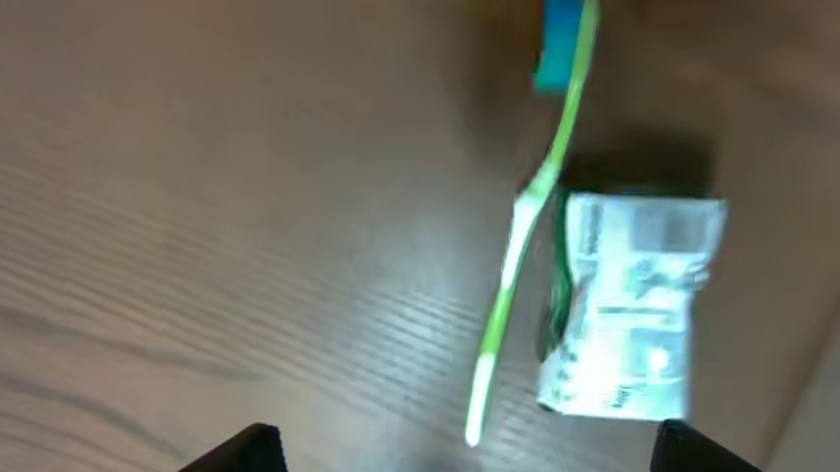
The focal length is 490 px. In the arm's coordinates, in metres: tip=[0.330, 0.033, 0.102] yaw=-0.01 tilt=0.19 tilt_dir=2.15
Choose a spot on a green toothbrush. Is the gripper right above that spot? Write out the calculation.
Green toothbrush: at (528, 204)
Spot straight below the gripper: (483, 273)
Error right in the picture ≈ 0.018 m
Error up in the picture ≈ 0.029 m
Picture right, in the arm's axes = (cos(yaw), sin(yaw)) = (cos(-0.01), sin(-0.01)) = (1.000, -0.010)
Picture up, in the arm's axes = (-sin(yaw), cos(yaw)) = (0.010, 1.000)
Move = error right * picture right + error up * picture up = 0.018 * (1.000, -0.010) + 0.029 * (0.010, 1.000) = (0.018, 0.029) m
Goal = tip + move = (0.330, 0.033) + (0.018, 0.029) = (0.348, 0.062) m
Length of the move = sqrt(0.018^2 + 0.029^2) = 0.034 m
Lined up (within 0.02 m)? 0.034 >= 0.02, so no
